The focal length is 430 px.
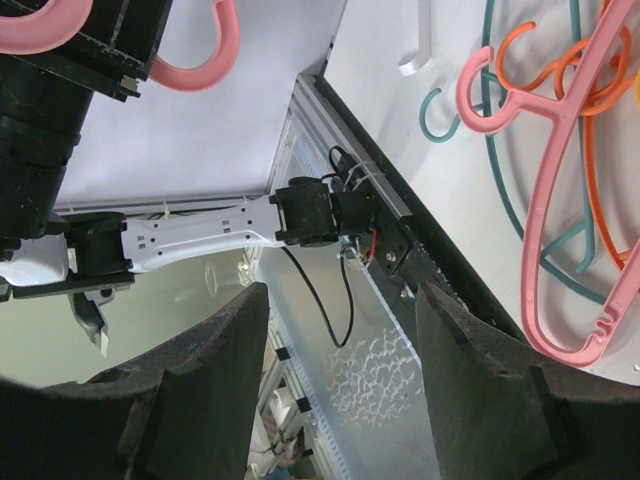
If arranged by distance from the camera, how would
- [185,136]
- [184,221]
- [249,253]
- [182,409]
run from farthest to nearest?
1. [249,253]
2. [185,136]
3. [184,221]
4. [182,409]

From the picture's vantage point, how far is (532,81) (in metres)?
0.390

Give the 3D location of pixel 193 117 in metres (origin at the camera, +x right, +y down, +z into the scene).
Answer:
(-0.220, -0.215, 0.769)

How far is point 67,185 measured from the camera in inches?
30.37

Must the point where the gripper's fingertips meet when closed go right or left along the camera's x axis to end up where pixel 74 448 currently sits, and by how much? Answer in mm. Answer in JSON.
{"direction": "left", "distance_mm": 35}

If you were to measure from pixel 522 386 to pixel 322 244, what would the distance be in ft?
1.691

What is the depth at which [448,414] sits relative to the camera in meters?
0.103

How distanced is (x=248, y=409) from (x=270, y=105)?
757 millimetres

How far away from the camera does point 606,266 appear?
0.349m

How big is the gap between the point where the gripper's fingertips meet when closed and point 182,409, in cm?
8.4

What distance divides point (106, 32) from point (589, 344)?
42.5 cm

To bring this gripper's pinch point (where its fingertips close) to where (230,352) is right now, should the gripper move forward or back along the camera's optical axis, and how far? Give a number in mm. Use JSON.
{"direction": "back", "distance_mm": 50}

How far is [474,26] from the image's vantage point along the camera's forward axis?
44.1 cm

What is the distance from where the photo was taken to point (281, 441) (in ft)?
3.396

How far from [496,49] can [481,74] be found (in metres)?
0.032

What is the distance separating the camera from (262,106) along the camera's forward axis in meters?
0.808

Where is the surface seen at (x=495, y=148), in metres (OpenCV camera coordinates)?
(0.182, -0.095, 0.435)

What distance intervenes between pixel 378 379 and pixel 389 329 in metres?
0.093

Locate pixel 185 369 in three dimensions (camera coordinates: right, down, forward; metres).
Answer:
(-0.024, 0.023, 0.078)

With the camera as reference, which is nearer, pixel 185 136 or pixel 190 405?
pixel 190 405

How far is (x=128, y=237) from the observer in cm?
53.2

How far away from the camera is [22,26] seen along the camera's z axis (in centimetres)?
21.5

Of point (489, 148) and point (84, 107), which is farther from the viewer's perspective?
point (489, 148)

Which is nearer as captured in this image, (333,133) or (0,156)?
(0,156)

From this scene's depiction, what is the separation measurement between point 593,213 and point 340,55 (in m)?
0.460

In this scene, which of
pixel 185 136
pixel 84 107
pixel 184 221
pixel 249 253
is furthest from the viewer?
pixel 249 253

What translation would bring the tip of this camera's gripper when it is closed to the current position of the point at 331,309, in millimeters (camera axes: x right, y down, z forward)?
(14, 107, 622)
